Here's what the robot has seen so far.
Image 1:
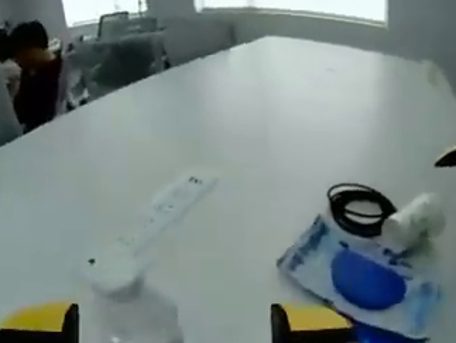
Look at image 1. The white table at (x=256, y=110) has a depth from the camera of 79.0 cm.
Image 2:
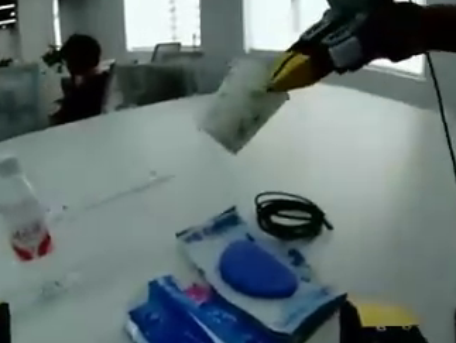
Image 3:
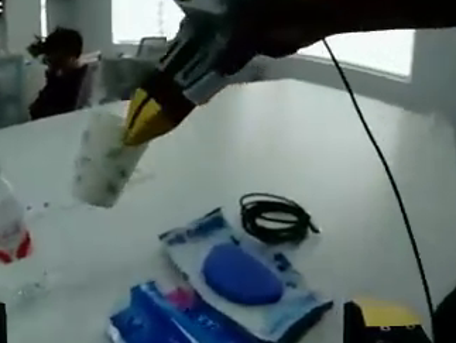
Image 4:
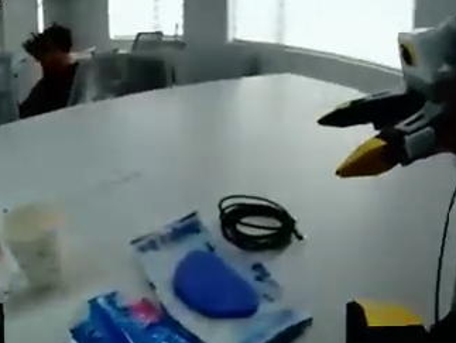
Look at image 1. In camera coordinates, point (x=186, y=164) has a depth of 58.8 cm.
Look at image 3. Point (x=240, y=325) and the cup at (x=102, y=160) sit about 20.7 cm from each other.
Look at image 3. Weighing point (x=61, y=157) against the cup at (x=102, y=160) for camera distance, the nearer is the cup at (x=102, y=160).
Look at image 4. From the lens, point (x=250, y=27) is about 278.4 cm away.
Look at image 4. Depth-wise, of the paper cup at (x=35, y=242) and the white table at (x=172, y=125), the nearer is the paper cup.
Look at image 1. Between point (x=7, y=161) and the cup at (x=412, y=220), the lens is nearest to the cup at (x=412, y=220).
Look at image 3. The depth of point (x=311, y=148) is 75.8 cm.
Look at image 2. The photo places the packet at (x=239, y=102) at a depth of 28.5 cm.
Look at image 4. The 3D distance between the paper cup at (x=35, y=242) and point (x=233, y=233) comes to 25.8 cm.
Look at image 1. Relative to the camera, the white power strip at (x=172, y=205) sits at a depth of 48.8 cm.
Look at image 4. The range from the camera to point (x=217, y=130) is 79.4 cm.
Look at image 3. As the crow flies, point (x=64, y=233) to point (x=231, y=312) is 27.7 cm.
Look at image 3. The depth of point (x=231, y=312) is 28.6 cm.
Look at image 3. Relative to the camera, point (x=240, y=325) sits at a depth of 27.0 cm.
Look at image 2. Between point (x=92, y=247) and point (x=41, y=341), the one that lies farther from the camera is point (x=92, y=247).
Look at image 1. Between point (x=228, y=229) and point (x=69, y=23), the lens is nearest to point (x=228, y=229).
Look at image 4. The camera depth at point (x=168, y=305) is 28.4 cm.
